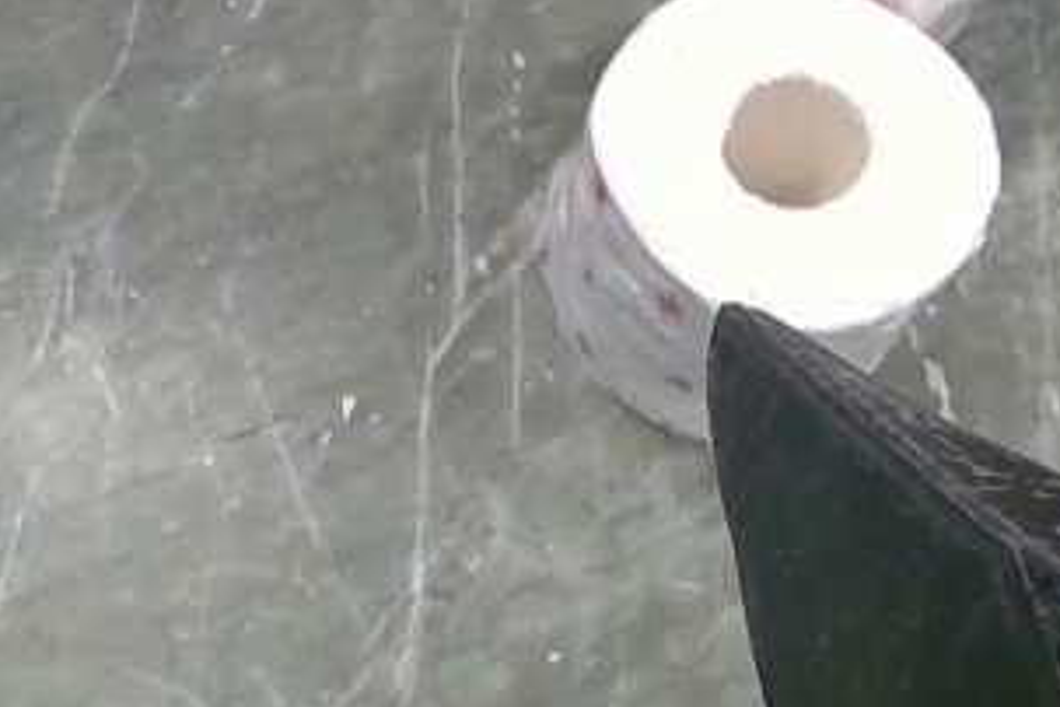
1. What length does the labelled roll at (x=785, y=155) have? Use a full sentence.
The longest visible dimension of the labelled roll at (x=785, y=155) is 15 cm.
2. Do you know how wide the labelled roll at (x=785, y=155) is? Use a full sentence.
To grasp the labelled roll at (x=785, y=155), the gripper must open about 10 cm.
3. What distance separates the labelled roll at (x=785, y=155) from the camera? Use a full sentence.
From the viewpoint of this photo, the labelled roll at (x=785, y=155) is 38 cm away.
